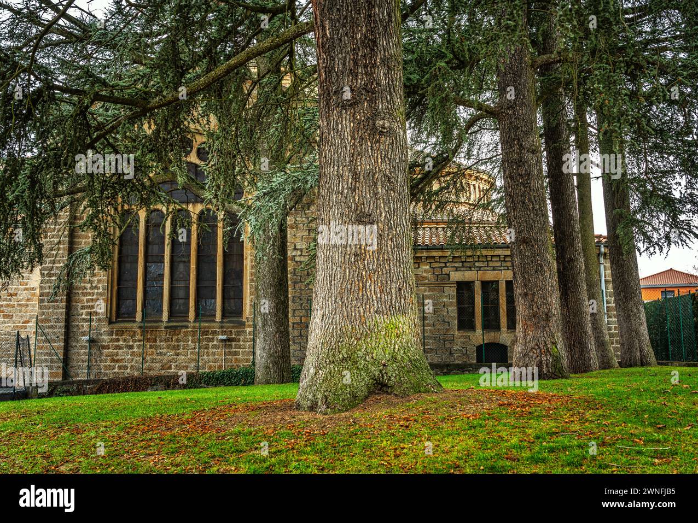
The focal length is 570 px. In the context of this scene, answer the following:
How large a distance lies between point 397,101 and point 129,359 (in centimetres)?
1494

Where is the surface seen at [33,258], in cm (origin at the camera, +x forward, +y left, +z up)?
(722, 399, 3)

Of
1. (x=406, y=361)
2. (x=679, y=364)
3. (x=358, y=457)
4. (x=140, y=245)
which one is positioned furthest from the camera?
(x=140, y=245)

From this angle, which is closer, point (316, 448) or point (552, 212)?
point (316, 448)

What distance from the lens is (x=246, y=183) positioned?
11814mm

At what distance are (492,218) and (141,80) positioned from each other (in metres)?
16.9

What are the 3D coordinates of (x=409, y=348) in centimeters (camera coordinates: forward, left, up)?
(539, -57, -82)

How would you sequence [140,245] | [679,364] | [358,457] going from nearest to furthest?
[358,457] < [679,364] < [140,245]

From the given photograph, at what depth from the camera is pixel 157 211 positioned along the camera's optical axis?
62.9 ft

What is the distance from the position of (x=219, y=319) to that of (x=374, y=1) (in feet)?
44.5

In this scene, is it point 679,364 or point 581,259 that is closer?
point 581,259

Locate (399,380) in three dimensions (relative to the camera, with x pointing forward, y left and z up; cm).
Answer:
(524, -46, -109)

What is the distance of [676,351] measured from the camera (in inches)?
633

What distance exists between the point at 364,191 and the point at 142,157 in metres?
4.16

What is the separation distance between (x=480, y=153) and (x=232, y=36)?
8.38m

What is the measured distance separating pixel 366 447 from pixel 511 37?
4.28 m

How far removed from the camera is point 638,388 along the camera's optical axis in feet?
21.5

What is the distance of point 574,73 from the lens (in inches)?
281

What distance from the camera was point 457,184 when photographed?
12.4 m

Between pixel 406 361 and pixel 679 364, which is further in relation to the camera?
pixel 679 364

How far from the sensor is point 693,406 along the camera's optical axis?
5.11m

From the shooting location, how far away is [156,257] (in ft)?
61.6

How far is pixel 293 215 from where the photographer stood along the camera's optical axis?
18104 millimetres
